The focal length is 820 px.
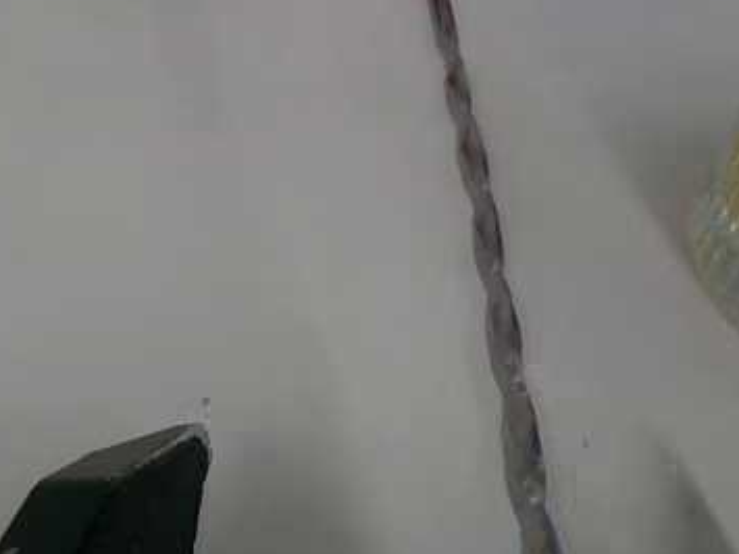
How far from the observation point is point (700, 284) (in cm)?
15.0

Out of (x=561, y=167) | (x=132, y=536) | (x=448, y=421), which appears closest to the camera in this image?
(x=132, y=536)

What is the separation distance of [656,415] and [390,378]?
0.043 metres

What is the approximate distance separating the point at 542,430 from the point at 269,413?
42 millimetres

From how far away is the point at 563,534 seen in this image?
112 mm

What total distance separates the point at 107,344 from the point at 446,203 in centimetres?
6.6

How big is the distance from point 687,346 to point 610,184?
0.041 meters

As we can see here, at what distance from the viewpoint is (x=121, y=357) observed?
127 mm

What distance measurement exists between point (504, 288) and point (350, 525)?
5.3 cm

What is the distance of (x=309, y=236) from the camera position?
0.148 metres

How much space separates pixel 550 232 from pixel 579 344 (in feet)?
0.087

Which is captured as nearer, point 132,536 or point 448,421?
point 132,536

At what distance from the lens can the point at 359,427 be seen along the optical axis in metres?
0.122

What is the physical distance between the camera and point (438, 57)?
0.618 ft

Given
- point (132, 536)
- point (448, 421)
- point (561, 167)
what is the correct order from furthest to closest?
point (561, 167)
point (448, 421)
point (132, 536)

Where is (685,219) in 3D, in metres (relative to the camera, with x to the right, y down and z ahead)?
(0.063, -0.011, 0.162)

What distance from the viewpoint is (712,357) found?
0.455ft

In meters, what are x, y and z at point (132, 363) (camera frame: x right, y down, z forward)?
(-0.036, 0.013, 0.127)

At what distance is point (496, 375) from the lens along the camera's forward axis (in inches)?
5.13

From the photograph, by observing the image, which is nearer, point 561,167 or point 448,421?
point 448,421

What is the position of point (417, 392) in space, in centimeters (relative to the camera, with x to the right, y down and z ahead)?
(0.7, 1.8, 12.7)

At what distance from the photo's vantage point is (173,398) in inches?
4.83
